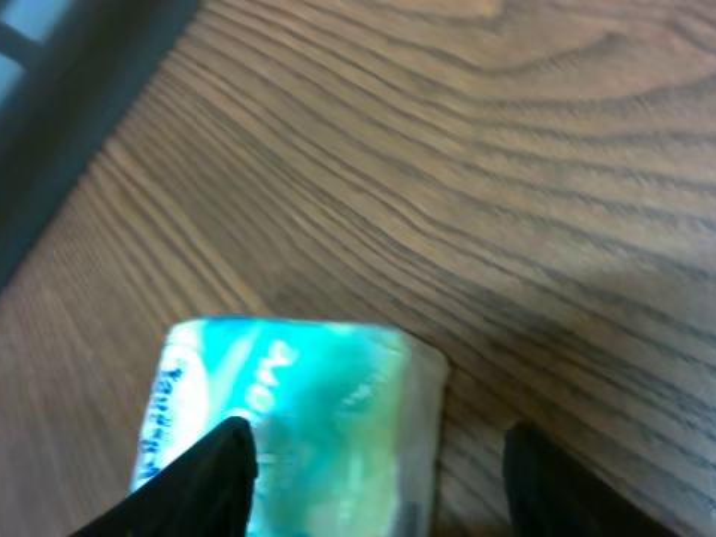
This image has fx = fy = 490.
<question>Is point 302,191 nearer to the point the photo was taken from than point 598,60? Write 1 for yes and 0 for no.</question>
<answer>0</answer>
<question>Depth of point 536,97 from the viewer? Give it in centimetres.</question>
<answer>It's roughly 13.2 cm from the lens.</answer>
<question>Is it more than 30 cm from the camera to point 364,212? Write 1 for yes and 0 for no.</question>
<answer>0</answer>
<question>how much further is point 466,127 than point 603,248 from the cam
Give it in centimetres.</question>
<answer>About 2.9 cm further away.</answer>
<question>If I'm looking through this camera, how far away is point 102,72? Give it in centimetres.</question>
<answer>Looks like 21.5 cm.</answer>
